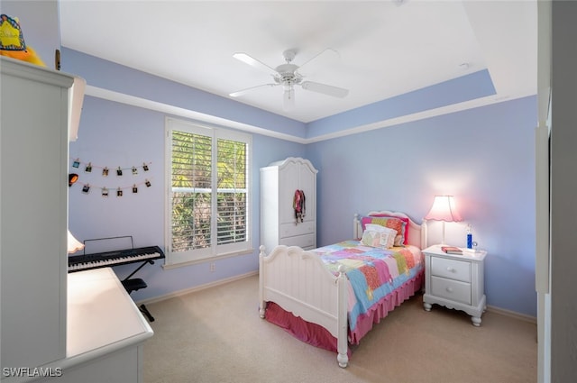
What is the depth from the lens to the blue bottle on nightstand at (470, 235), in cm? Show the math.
Edges: (469, 224), (469, 249)
Physical size across the line of sight ≈ 29.6 cm
Size in pixels = 249 − 224 = 25 px
Focal length ≈ 240 px
Depth = focal length × physical size / size in pixels = 240 × 29.6 / 25 = 284.2 cm
